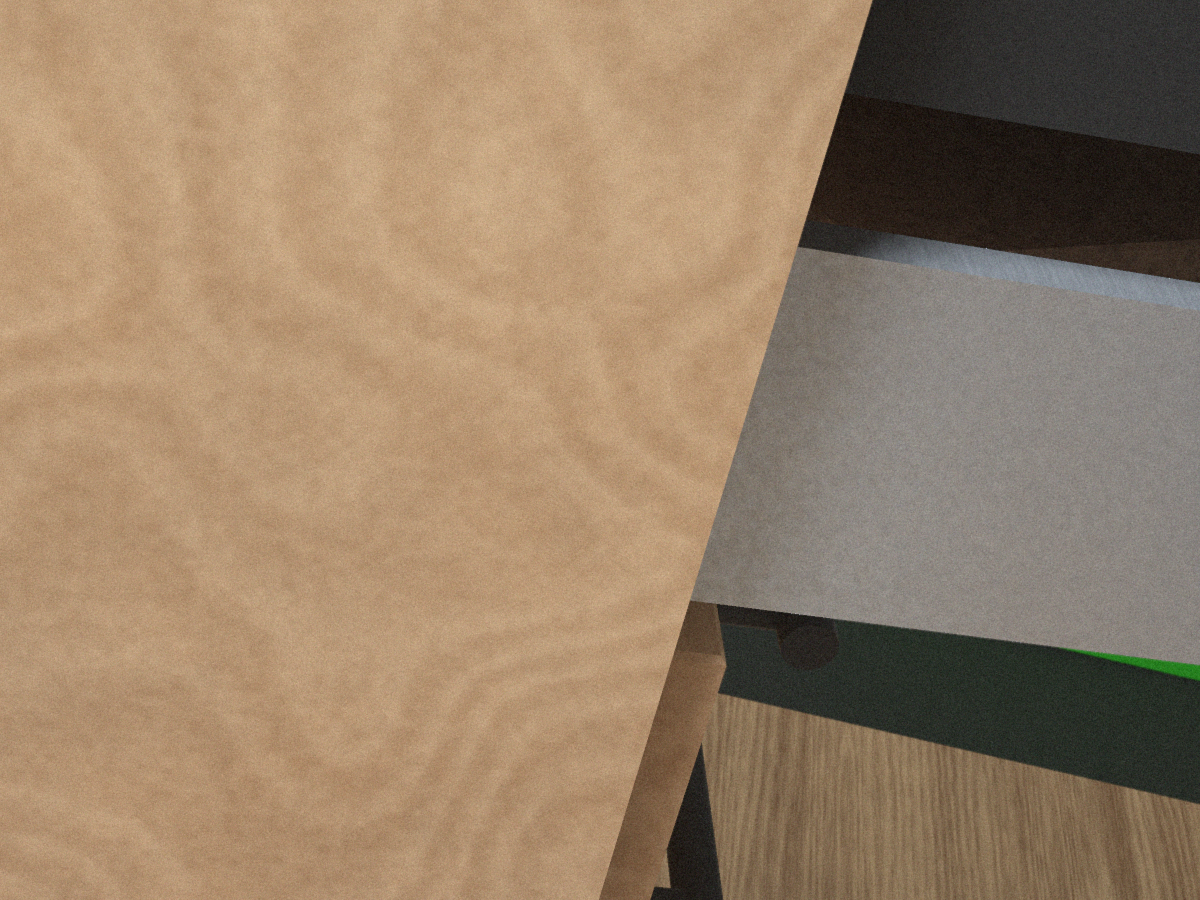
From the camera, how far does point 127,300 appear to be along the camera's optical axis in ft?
0.798

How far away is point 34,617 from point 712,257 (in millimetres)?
107

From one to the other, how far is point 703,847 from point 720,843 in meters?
0.196

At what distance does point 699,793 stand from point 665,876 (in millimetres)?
171

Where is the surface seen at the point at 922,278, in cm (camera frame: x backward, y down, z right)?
(-26.2, -2.3, 4.3)

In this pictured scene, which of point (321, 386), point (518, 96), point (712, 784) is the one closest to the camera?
point (518, 96)

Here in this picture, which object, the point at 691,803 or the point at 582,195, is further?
the point at 691,803

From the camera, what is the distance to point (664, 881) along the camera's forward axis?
599 mm

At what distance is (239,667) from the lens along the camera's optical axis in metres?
0.279

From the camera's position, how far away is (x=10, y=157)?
0.758ft

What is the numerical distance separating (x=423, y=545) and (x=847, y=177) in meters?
0.089

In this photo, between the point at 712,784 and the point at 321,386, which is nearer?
the point at 321,386

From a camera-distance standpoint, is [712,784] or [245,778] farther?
[712,784]

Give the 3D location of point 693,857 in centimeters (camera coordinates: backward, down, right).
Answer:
(-42.2, 8.7, 2.0)

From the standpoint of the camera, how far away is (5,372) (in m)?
0.248

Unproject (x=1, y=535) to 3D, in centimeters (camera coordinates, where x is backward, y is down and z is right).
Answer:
(-26.3, 1.1, -8.0)

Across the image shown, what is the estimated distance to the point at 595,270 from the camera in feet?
0.801

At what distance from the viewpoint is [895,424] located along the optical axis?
0.276m

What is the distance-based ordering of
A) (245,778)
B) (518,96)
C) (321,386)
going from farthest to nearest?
(245,778) → (321,386) → (518,96)

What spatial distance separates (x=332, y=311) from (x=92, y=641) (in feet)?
0.212

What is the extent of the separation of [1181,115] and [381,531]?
0.385 feet

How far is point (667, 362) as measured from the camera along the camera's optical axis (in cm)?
25.3

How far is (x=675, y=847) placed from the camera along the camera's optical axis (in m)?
0.427
